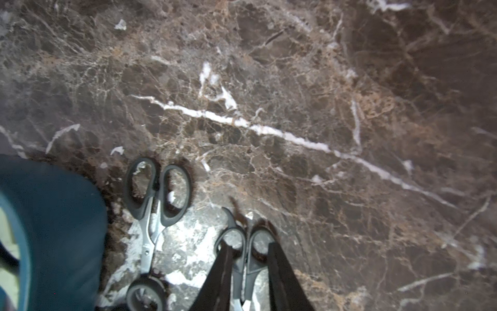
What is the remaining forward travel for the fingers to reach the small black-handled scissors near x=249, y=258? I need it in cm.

Around 3.4 centimetres to go.

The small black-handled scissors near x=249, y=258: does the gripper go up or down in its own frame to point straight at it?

Move down.

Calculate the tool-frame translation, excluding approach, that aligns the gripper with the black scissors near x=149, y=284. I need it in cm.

Move 8.4 centimetres to the left and 7.1 centimetres down.

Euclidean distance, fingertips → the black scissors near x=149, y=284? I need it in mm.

Estimated at 113 millimetres.

